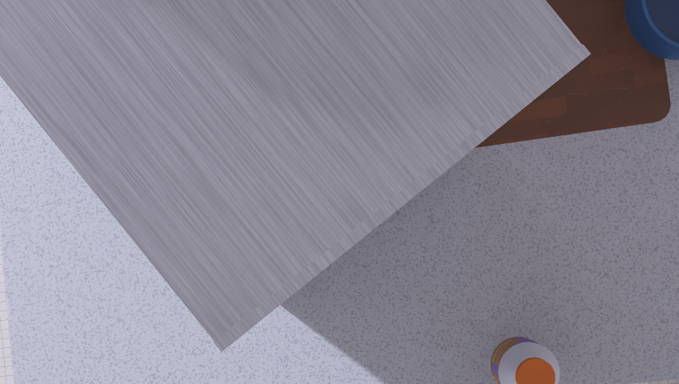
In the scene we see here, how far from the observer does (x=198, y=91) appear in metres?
0.824

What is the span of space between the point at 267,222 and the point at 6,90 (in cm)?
71.1

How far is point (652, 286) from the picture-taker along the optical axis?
1.478m

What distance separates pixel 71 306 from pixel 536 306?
0.400m

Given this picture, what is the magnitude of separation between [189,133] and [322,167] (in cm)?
6.6

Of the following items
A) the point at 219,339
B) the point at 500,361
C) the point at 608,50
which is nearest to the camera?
the point at 219,339

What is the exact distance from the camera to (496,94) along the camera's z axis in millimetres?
825

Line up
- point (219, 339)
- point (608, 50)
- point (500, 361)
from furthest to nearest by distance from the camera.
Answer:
point (608, 50) > point (500, 361) > point (219, 339)

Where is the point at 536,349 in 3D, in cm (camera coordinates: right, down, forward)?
(15.8, 12.6, 136.9)

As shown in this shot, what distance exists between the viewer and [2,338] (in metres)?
2.373

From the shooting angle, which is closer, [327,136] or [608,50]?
[327,136]

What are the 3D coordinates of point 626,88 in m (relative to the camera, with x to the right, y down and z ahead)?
(0.248, -0.090, 1.481)

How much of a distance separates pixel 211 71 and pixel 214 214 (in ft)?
0.225

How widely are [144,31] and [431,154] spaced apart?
5.91 inches

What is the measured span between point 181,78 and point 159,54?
1.6 cm

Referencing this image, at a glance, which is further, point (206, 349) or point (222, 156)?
point (206, 349)

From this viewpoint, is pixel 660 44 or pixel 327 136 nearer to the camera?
pixel 327 136

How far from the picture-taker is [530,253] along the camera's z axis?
1.478m

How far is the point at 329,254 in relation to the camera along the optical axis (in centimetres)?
82.2

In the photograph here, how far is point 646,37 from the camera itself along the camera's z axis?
1441mm

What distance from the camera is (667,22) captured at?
4.849ft

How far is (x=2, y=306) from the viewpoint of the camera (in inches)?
93.47

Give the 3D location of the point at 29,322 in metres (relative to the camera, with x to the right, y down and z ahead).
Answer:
(-0.267, 0.113, 1.475)
